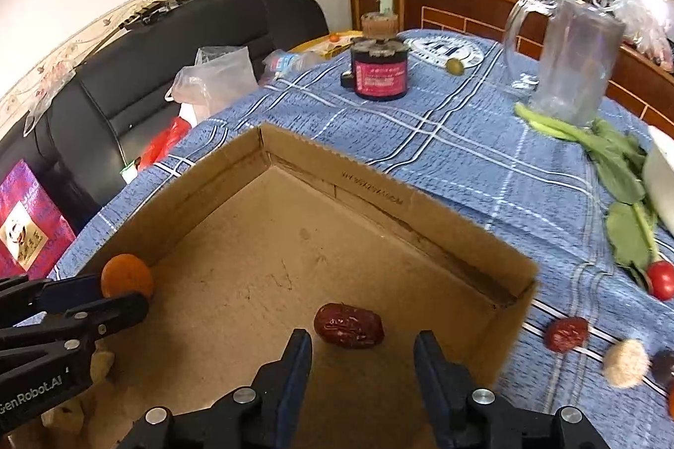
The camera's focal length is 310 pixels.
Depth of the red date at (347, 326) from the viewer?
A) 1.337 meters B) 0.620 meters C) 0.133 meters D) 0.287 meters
C

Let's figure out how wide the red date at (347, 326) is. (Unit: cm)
1.9 centimeters

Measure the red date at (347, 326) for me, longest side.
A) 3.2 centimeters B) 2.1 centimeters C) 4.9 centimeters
A

